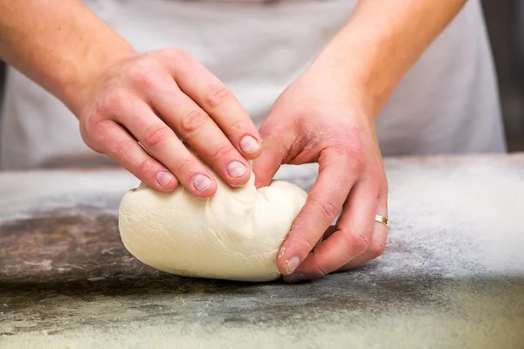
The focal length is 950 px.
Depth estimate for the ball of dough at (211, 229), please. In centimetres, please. Approximately 69.8 cm.
